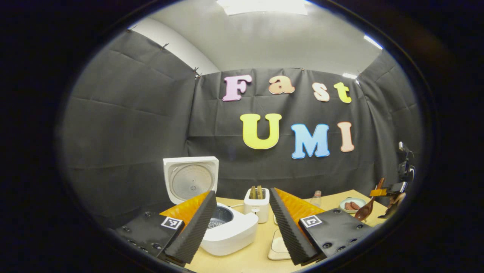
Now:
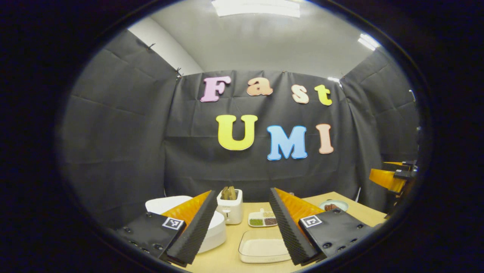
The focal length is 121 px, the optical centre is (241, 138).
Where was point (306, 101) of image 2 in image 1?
[327, 98]
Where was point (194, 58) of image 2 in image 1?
[209, 58]
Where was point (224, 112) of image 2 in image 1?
[248, 110]
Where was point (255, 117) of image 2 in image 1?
[279, 116]
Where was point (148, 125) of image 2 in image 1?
[174, 125]
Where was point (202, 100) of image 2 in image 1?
[224, 99]
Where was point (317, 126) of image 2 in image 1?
[339, 124]
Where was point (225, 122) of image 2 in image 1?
[249, 121]
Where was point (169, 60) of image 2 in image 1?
[186, 60]
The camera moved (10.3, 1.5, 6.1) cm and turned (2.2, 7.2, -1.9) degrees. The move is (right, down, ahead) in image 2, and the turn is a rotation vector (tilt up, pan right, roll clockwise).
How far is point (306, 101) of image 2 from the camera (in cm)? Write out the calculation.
In image 1: (327, 98)
Lens distortion: too large to triangulate
Estimated depth ≈ 100.8 cm
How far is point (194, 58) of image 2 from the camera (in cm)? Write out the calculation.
In image 1: (209, 58)
Lens distortion: too large to triangulate
Estimated depth ≈ 232.3 cm
